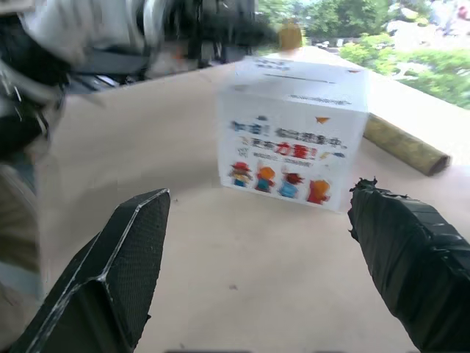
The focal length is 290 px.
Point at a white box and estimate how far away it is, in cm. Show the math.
Position in the image: (292, 117)
Opposite edges: (218, 112), (359, 142)
Size in the image = sqrt((359 - 218)^2 + (142 - 112)^2) = 144 px
Physical size: about 15.9 cm
Depth = focal length * physical size / size in the image = 290 * 15.9 / 144 = 32.0 cm
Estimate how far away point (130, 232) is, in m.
0.069
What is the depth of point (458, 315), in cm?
5.7
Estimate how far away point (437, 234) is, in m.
0.065
